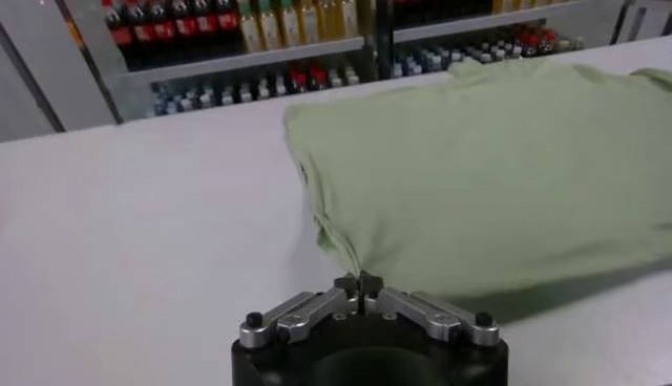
The point at column 593, row 120 farther than the point at column 574, row 368 by? (in cm)
Answer:
25.2 cm
From the point at column 574, row 368, how far is the point at column 495, row 148? (in cm)
Answer:
28.9 cm
Estimate depth: the point at column 201, row 327. (in cm)
Answer:
28.6 cm
Is the point at column 217, row 267 farther from the camera than the point at column 605, row 156? True or false?
Answer:
false
What distance separates the point at column 96, row 72 from the camera? (in cm)
Answer:
113.6 cm
Let me know the depth of the point at column 495, row 148. (in cm)
Answer:
45.3 cm
Estimate the distance that separates the point at column 201, row 327 and the point at column 605, row 156. (in cm)
Answer:
48.4 cm
